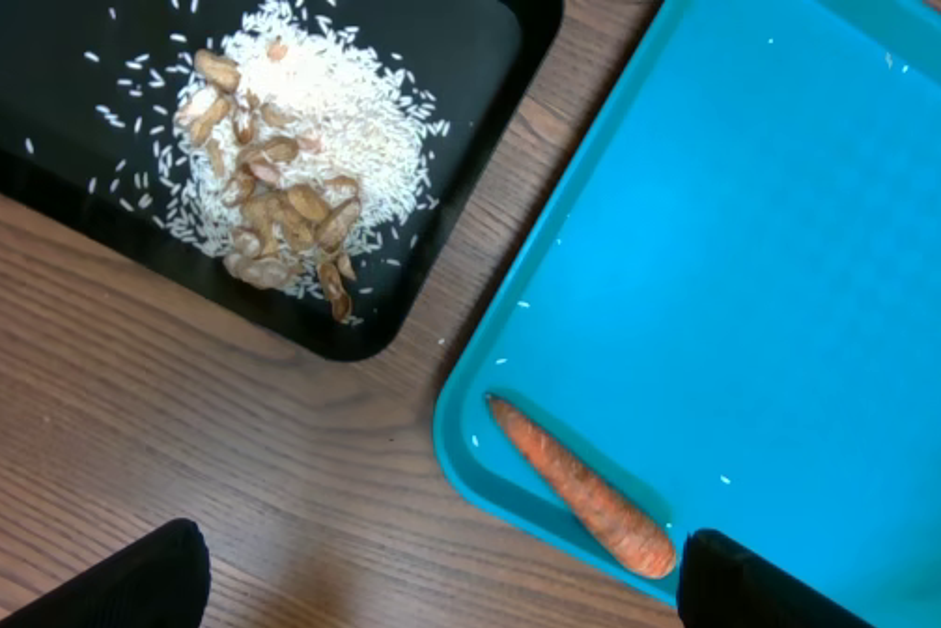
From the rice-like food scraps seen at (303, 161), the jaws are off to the right as seen in the photo.
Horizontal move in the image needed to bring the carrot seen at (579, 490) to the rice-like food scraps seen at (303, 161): left.
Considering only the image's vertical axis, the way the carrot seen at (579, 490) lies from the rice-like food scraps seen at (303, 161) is down.
